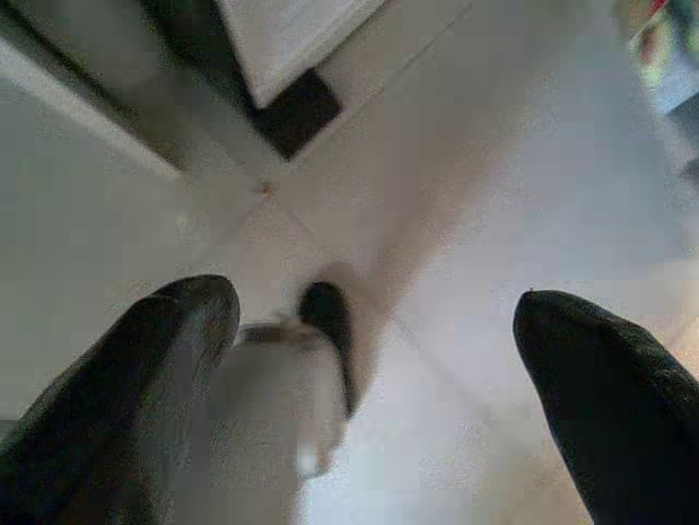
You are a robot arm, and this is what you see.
<question>How far off is the spot at (424,125) from whoever took this picture? Tell me briefly.</question>
<answer>59.3 cm.</answer>
<question>Ranking the spot at (609,386) and the spot at (393,424) by distance from the camera, which comes out farther? Tell me briefly.</question>
<answer>The spot at (393,424), it's more distant.</answer>
<question>How much distance separates the camera from the spot at (191,190)? Tell me briefly.</question>
<answer>Around 59.3 cm.</answer>
